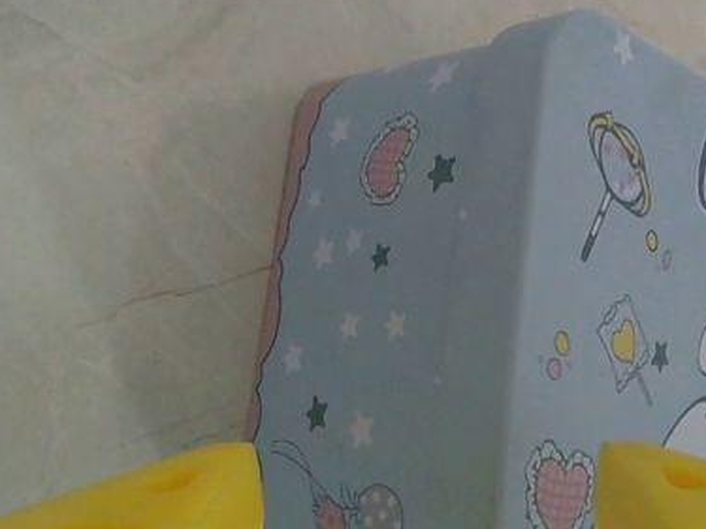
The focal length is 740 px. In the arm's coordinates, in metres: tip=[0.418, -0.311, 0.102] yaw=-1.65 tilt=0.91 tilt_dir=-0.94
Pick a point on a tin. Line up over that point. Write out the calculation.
Tin: pixel (452, 238)
Going straight down, the gripper lands at: (155, 402)
Offset right in the image ≈ 0.022 m
Offset up in the image ≈ 0.032 m
Image right, in the arm's axes = (cos(yaw), sin(yaw)) = (cos(-1.65), sin(-1.65)) = (-0.079, -0.997)
Image up, in the arm's axes = (-sin(yaw), cos(yaw)) = (0.997, -0.079)
Move = offset right × image right + offset up × image up = 0.022 × (-0.079, -0.997) + 0.032 × (0.997, -0.079) = (0.030, -0.024) m
Target = tip + move = (0.418, -0.311) + (0.030, -0.024) = (0.448, -0.335) m
Distance to move = √(0.030² + (-0.024)²) = 0.038 m
Lined up before moving (within 0.02 m)? 0.038 ≥ 0.02, so no
